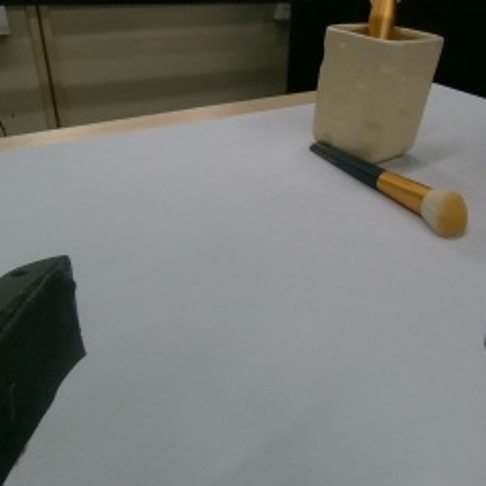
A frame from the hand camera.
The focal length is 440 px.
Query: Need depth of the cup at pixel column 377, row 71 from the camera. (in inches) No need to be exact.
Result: 14 inches
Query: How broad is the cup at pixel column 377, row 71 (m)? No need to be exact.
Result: 0.10 meters
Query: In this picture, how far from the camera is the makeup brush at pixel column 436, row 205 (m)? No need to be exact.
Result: 0.31 meters
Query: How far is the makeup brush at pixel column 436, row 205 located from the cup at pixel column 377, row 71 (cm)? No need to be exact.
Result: 12 centimeters
